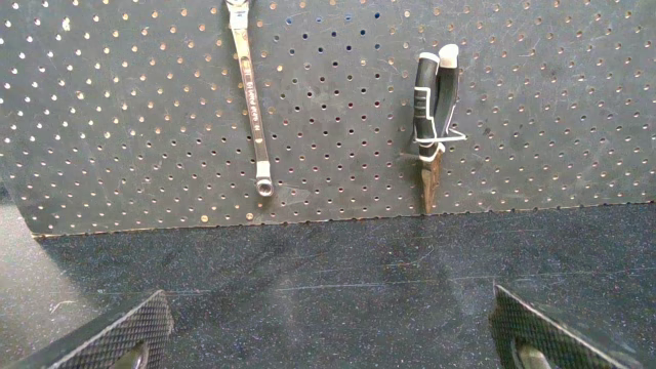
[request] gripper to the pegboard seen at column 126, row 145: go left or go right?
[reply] left
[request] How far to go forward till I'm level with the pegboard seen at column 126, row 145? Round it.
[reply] approx. 24 cm
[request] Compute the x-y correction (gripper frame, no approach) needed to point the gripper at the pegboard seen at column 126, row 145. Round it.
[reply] left 22 cm, down 4 cm
